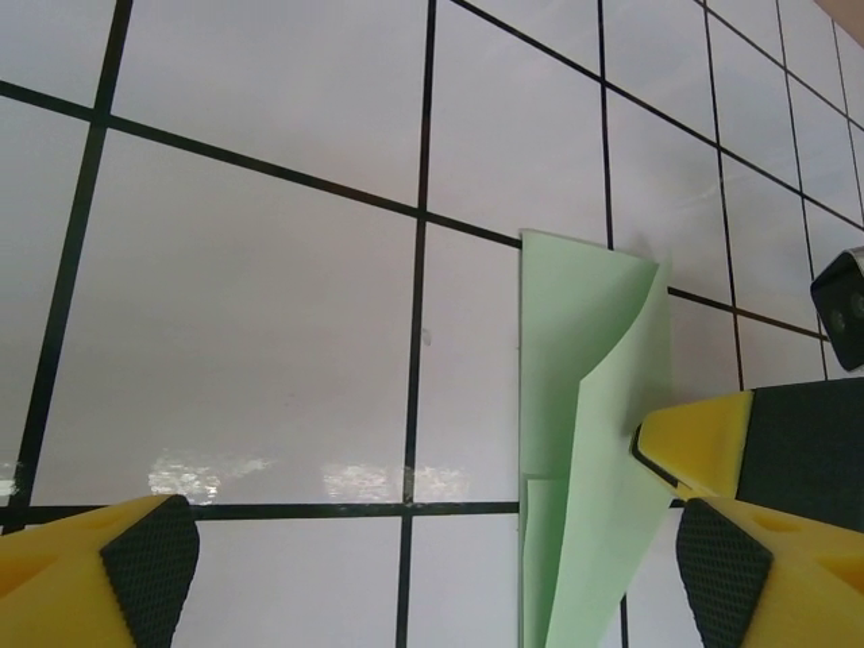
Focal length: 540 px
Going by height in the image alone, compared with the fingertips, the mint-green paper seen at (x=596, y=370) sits higher.
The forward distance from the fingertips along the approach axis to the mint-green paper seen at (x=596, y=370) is 124 mm.
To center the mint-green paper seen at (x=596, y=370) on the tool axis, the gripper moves 68 mm right and 43 mm down.
